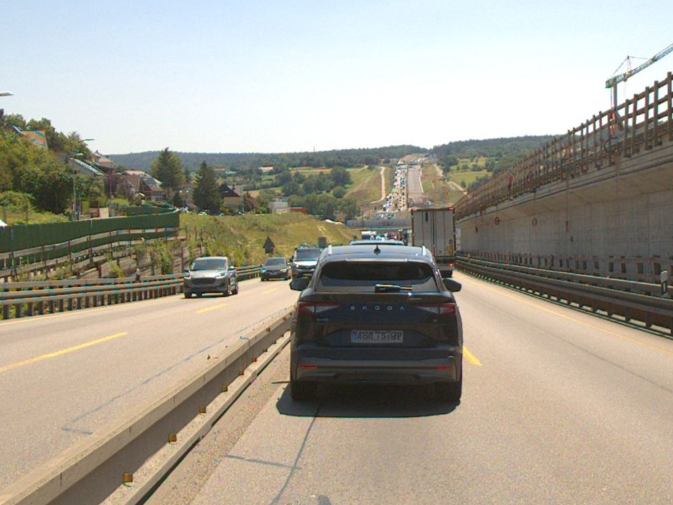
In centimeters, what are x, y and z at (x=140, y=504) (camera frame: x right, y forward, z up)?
(-118, 666, -145)

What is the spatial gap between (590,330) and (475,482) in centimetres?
1562

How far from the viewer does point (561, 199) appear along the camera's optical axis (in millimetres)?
50955

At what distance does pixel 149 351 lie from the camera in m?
17.8

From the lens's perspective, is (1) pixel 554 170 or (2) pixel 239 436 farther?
(1) pixel 554 170

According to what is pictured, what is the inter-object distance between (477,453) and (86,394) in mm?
5399

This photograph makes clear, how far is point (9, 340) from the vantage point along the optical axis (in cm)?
2048

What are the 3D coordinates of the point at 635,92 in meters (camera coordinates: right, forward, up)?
(9.40, 33.87, 4.79)

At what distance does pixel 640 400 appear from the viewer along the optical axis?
11610 mm

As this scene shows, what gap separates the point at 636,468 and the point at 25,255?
1159 inches

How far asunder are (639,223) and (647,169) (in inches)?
224

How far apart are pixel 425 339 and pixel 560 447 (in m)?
2.17

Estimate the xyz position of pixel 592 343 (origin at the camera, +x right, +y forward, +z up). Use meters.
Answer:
(4.47, 18.86, -1.52)

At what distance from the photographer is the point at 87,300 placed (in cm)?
3686

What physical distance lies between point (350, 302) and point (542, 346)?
8482 millimetres

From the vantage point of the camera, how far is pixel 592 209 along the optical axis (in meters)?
46.8

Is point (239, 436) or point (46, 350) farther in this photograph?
point (46, 350)

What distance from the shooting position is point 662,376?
13778 millimetres

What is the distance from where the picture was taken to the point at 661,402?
37.4ft

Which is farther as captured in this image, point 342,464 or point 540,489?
point 342,464

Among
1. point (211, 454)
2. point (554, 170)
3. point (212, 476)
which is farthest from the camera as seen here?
point (554, 170)

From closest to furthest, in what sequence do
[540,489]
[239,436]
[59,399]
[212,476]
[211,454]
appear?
[540,489], [212,476], [211,454], [239,436], [59,399]

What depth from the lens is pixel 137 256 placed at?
47.9m
